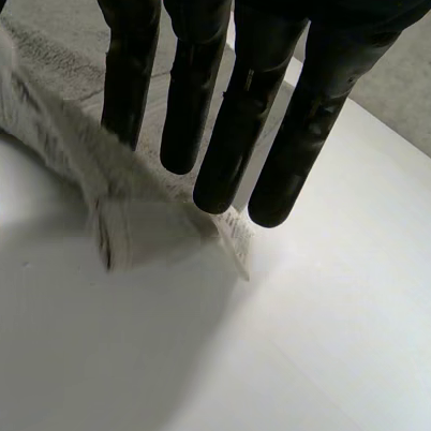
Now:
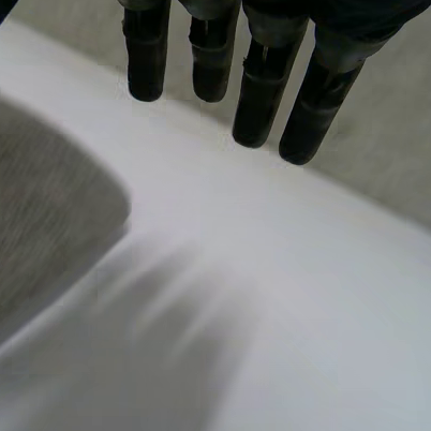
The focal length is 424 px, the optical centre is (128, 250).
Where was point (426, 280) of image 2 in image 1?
[407, 194]
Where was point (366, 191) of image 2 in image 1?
[379, 111]
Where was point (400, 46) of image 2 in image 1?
out of view
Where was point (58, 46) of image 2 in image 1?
out of view
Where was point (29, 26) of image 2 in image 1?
out of view
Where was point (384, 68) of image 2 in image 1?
out of view
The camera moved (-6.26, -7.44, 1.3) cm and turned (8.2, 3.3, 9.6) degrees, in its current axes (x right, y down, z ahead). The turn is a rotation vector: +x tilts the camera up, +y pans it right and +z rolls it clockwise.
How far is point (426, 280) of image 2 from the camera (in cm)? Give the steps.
Match in image 1: (407, 194)
Lens distortion: too large to triangulate
Estimated depth ≈ 46.3 cm
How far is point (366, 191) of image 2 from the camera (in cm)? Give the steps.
Match in image 1: (379, 111)
Lens distortion: small
Without the rotation = (379, 111) rotated by (-8.2, -3.3, -9.6) degrees = (318, 144)
Shift in x = 318 - 366 = -48 px
Pixels from centre = 318 - 128 = 190 px
Depth = (focal length · move right - pixels from centre · move ahead) / shift = (424 · (-6.26) - 190 · 1.3) / (-48) = (-2654.24 - 247) / (-48) = -2901.24 / (-48) = 60.4 cm
